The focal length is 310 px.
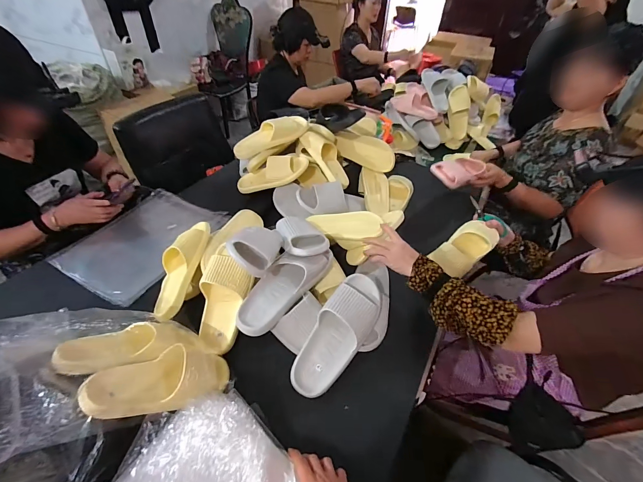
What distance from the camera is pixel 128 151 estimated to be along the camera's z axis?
1.25m

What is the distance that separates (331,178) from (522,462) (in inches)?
36.68

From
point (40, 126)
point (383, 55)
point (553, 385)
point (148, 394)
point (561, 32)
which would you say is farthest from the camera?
point (383, 55)

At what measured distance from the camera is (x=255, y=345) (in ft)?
2.20

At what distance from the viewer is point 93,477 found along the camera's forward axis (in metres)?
0.47

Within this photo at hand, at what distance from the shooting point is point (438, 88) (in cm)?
167.0

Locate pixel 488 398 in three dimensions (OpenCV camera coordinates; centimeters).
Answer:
(45.3, 42.7, 83.4)

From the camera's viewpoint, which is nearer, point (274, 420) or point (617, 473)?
point (274, 420)

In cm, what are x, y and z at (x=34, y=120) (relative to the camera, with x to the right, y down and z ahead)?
(-79.0, -33.3, 84.5)

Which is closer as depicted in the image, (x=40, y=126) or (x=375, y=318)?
(x=375, y=318)

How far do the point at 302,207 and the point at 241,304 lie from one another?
1.239 feet

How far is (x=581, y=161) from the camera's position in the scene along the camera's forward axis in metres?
0.63

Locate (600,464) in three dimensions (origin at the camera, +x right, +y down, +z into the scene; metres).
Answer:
(1.161, 0.929, 1.280)

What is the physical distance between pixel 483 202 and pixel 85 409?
1293 mm

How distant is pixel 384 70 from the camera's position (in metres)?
2.50

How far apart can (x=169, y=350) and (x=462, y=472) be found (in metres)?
0.79

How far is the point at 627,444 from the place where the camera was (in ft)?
4.24

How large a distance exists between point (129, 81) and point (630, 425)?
117.91 inches

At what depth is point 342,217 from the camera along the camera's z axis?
85.2 centimetres

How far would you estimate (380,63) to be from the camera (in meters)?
2.38

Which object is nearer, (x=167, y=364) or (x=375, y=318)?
(x=167, y=364)

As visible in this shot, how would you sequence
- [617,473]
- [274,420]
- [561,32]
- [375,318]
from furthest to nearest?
[561,32] → [617,473] → [375,318] → [274,420]

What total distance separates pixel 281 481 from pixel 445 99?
1790 millimetres
